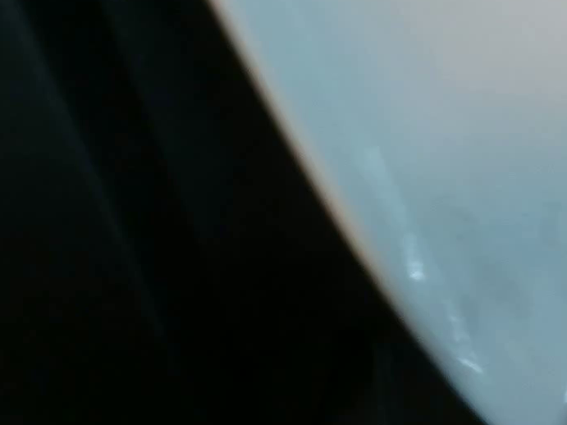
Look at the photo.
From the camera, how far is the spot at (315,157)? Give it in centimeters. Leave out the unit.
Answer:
11.1
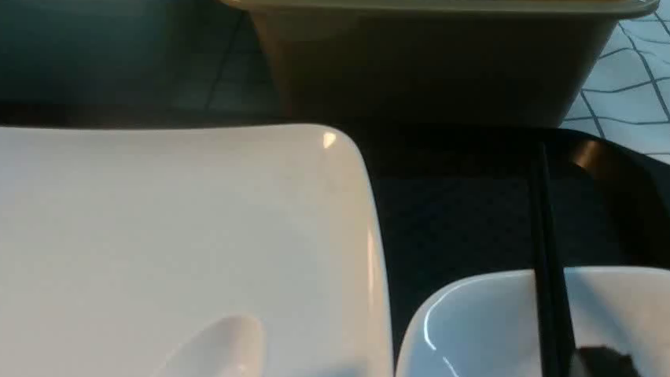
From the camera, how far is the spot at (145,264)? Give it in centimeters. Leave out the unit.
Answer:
33.7
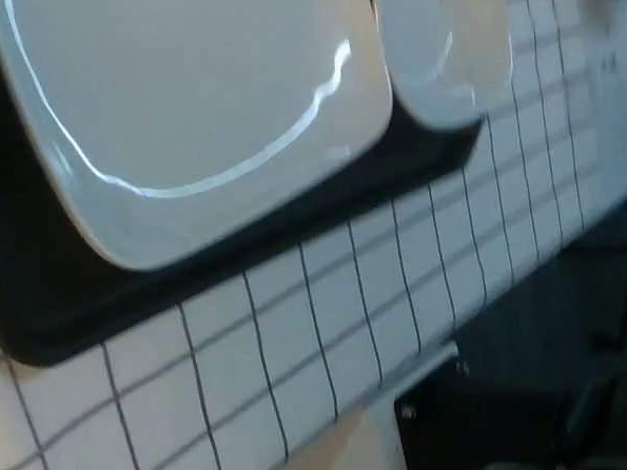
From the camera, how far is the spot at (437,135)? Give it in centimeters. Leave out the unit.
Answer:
60.2
